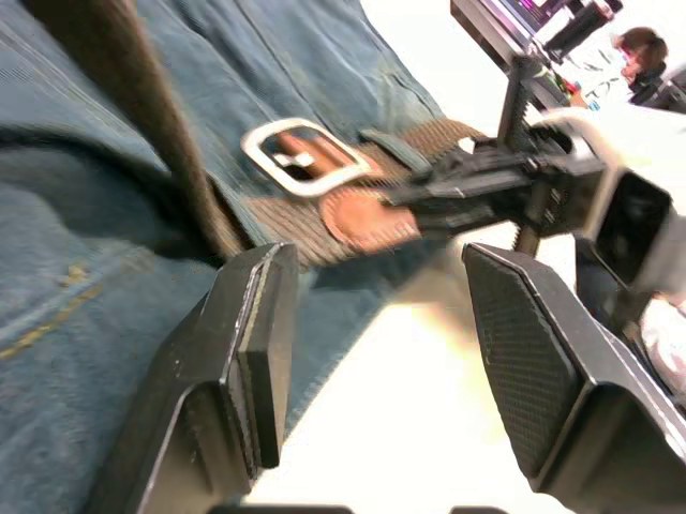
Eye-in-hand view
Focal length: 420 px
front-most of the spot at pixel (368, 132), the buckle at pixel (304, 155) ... buckle at pixel (304, 155)
